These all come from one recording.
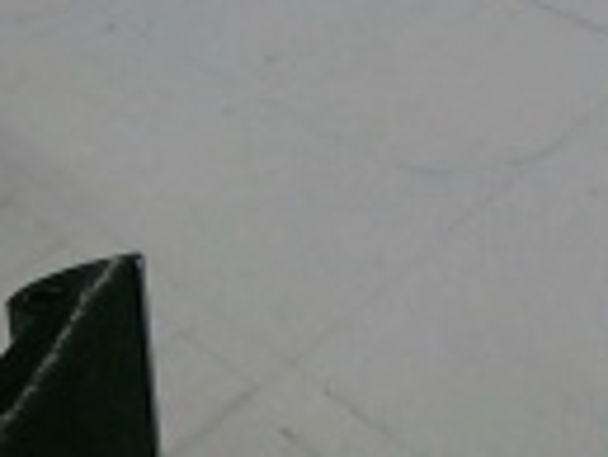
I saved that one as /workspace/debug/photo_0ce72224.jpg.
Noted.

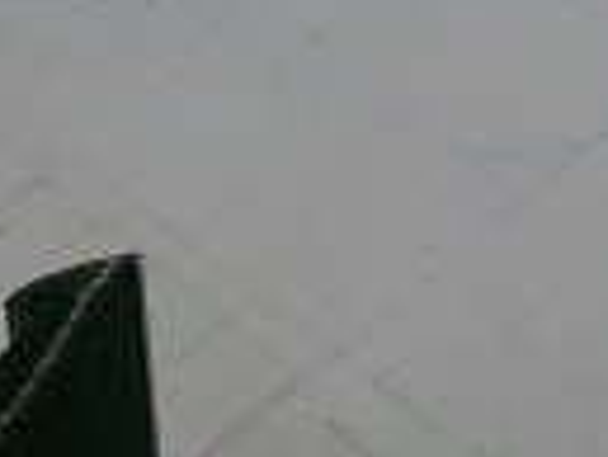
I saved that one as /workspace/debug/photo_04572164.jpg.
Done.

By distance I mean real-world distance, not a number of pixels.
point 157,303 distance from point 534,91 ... 93 mm
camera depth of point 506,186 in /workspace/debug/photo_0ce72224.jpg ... 210 mm
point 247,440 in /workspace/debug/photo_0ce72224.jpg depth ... 170 mm
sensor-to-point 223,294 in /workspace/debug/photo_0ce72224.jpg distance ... 195 mm
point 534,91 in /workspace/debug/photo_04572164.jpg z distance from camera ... 219 mm
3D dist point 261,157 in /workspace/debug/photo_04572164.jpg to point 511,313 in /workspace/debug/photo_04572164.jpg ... 65 mm
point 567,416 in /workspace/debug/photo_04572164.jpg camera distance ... 158 mm
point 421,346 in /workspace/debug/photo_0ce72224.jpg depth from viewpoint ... 180 mm
